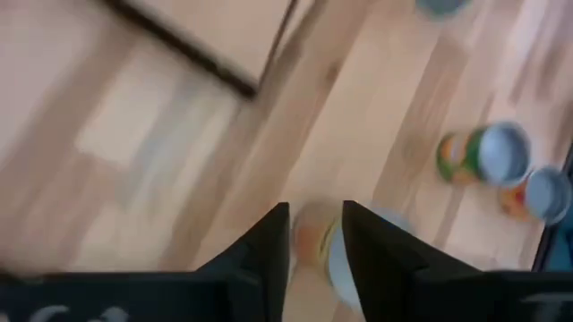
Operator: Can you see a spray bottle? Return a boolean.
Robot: false
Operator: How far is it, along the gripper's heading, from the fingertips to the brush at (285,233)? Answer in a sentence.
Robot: I don't see the brush anywhere in the frame.
